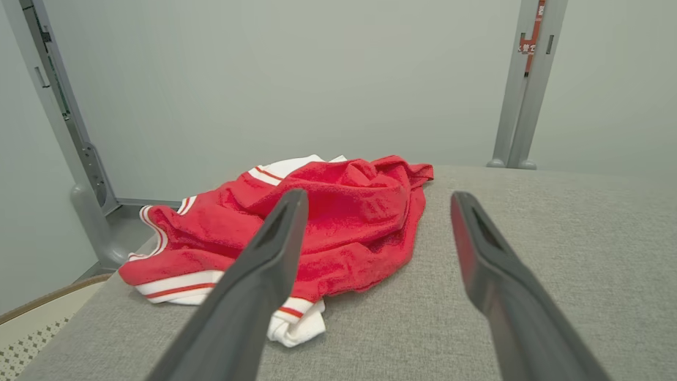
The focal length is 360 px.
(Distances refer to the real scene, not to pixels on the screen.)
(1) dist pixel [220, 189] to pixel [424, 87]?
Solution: 48.0 cm
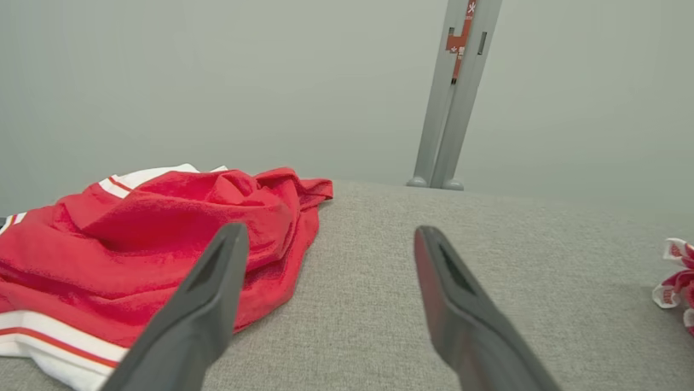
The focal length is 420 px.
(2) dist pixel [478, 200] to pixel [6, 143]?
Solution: 82.5 cm
